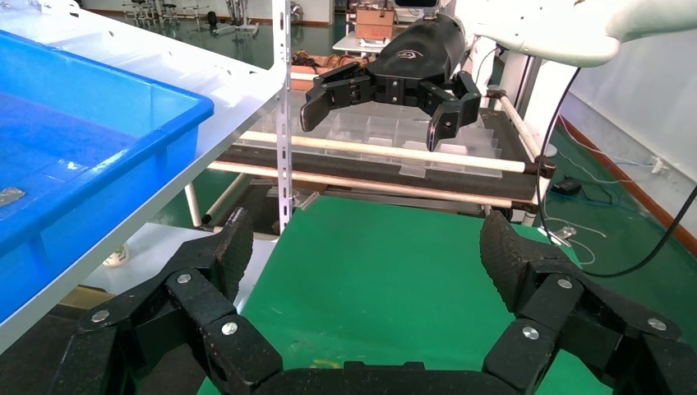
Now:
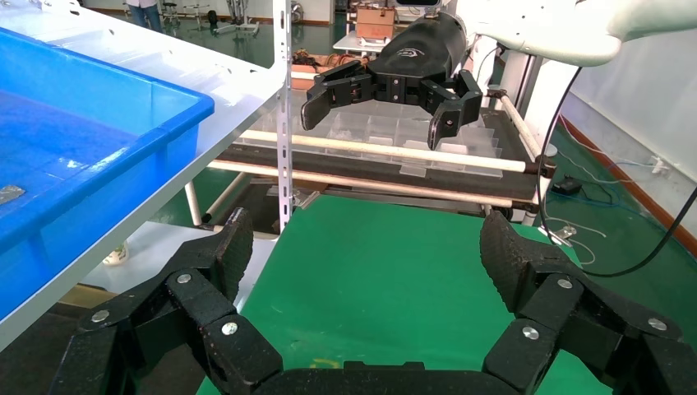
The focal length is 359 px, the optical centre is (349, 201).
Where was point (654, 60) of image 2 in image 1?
[653, 60]
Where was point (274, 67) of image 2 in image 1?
[274, 68]
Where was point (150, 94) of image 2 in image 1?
[149, 96]
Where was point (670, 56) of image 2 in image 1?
[669, 56]
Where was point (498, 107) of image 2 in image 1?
[497, 107]
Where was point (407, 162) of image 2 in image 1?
[406, 163]
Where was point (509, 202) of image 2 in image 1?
[508, 202]
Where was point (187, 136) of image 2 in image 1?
[187, 137]
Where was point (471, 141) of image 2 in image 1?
[470, 141]
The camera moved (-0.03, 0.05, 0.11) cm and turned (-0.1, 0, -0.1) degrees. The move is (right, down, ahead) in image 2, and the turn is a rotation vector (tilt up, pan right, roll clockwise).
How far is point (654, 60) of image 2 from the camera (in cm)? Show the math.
Same point in image 1: (653, 60)
Lens distortion: small
Without the rotation = (653, 60) rotated by (0.1, 0, 0.1) degrees = (653, 60)
Disparity in x = 653 - 654 = -1 px, too small to triangulate
Depth ≈ 259.6 cm
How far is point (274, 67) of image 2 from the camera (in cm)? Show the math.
Same point in image 1: (274, 68)
Lens distortion: small
Without the rotation = (274, 68) rotated by (0.1, 0, 0.1) degrees = (274, 67)
Disparity in x = 274 - 274 = 0 px, too small to triangulate
Depth ≈ 61.2 cm
